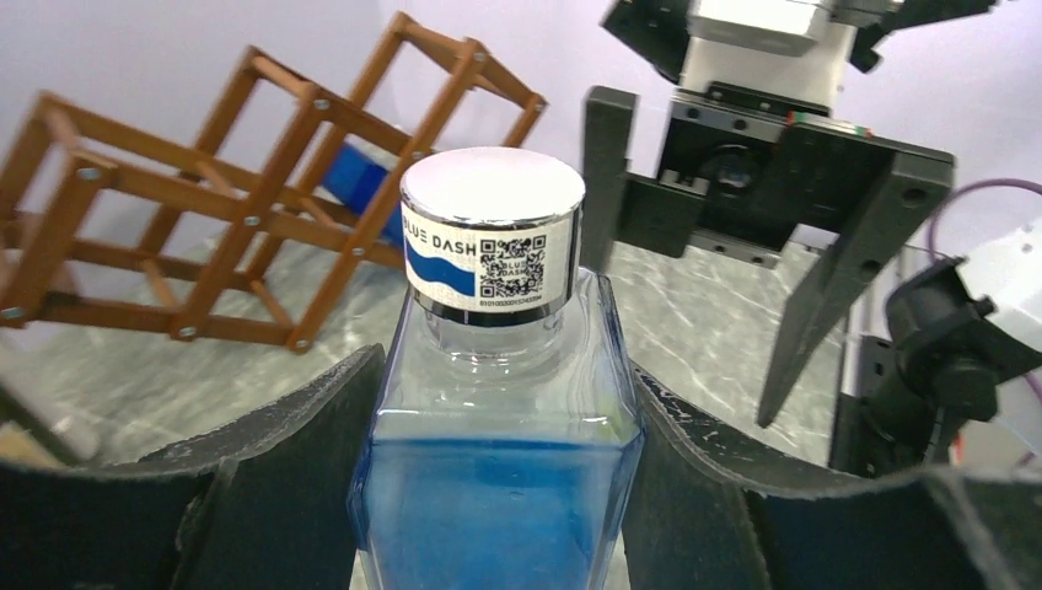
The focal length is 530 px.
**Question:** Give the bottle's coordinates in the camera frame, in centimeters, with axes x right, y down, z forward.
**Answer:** -0.4, 3.0, 9.6

